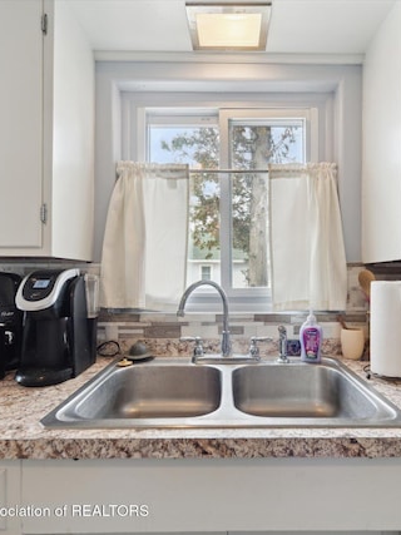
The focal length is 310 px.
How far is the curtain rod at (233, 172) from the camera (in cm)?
146.6
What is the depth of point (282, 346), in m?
1.255
